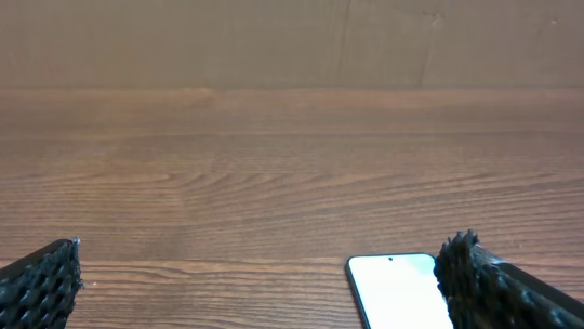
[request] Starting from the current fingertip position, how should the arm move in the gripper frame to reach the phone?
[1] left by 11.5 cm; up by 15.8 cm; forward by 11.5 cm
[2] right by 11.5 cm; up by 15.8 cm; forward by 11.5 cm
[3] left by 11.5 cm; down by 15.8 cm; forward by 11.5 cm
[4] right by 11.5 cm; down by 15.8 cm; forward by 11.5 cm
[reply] [4]
